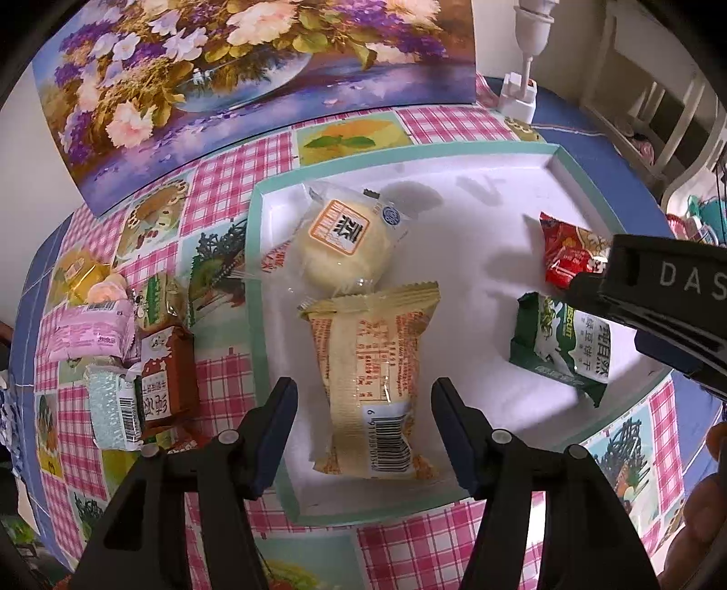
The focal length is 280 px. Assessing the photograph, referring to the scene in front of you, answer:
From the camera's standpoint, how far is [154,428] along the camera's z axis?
136 millimetres

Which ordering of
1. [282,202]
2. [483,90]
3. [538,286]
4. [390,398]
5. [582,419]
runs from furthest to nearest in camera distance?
[483,90]
[282,202]
[538,286]
[582,419]
[390,398]

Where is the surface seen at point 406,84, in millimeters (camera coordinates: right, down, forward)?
(53, -271, 247)

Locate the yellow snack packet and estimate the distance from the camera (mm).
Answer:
(370, 385), 109 mm

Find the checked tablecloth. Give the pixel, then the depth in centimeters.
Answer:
[227,182], 24.5 centimeters

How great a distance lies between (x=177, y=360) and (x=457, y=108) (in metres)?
0.393

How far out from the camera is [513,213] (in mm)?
195

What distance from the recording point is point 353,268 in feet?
0.466

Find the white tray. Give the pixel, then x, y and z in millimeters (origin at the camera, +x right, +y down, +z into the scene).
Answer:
(253, 290), at (-68, -14, 165)

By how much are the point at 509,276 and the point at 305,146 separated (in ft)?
0.767

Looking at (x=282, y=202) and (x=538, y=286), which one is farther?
(x=282, y=202)

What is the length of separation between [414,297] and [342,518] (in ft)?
0.382

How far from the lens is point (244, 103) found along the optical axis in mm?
236

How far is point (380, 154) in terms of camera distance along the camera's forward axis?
0.196 metres

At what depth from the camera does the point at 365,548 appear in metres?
0.123

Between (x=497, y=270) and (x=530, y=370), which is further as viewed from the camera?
(x=497, y=270)

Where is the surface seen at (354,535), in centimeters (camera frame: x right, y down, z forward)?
(-0.5, 13.4, 12.7)

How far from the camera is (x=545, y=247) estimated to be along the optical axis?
7.00 inches

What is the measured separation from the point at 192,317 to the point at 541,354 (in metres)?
0.230

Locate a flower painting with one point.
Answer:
(227,68)

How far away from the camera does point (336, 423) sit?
110 mm
